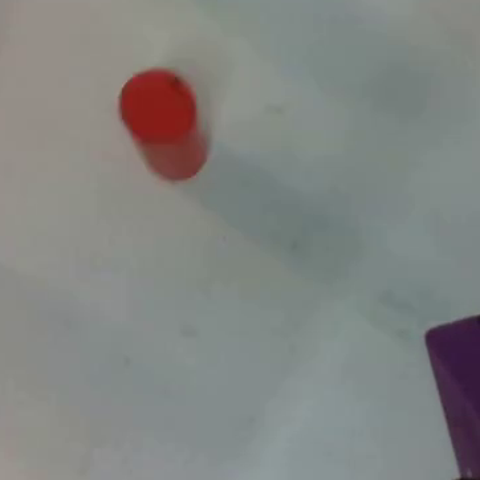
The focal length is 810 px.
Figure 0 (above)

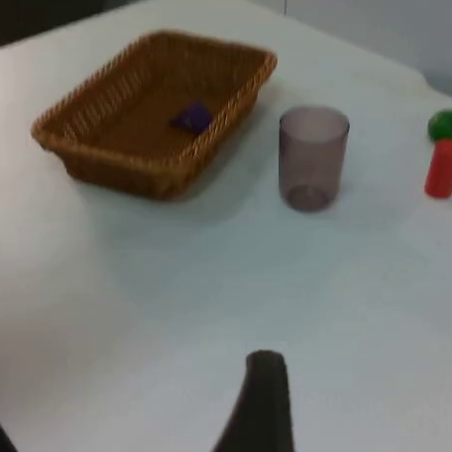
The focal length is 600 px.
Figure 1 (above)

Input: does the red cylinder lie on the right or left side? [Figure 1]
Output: right
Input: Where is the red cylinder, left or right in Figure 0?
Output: left
